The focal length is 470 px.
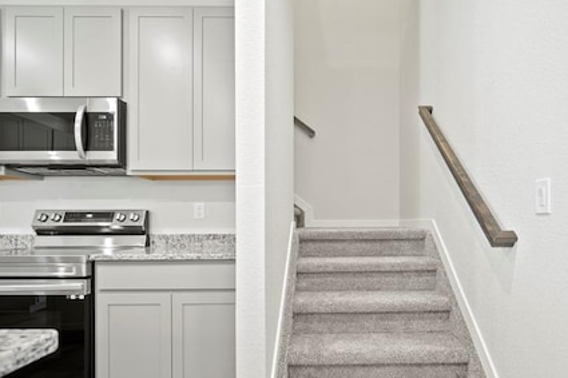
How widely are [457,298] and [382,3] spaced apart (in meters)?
2.80

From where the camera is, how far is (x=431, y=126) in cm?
276

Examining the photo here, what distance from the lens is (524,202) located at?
1.65m

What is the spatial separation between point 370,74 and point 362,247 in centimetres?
201

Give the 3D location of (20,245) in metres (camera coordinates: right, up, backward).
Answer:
(-1.73, -0.38, -3.27)

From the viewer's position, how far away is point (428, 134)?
3003mm

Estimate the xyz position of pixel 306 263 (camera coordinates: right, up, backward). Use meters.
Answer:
(0.14, -0.45, -2.74)

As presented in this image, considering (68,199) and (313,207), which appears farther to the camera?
(313,207)

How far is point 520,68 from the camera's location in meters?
1.72

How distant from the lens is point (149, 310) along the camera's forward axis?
256 cm

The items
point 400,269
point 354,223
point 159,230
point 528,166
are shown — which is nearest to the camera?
point 528,166

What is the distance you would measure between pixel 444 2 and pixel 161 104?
1.80m

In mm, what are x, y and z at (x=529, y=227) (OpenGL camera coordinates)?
(886, -138, -1598)

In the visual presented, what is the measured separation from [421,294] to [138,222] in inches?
74.0

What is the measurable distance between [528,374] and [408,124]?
8.20 feet

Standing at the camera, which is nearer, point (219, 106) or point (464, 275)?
point (464, 275)

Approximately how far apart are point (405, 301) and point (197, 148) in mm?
1569

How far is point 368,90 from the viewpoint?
437cm

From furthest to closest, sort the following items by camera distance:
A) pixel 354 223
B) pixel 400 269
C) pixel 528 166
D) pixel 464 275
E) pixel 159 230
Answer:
1. pixel 354 223
2. pixel 159 230
3. pixel 400 269
4. pixel 464 275
5. pixel 528 166

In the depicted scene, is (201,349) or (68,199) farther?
(68,199)

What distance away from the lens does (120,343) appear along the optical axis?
254cm

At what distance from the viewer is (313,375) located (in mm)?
2148

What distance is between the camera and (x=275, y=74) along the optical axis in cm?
224
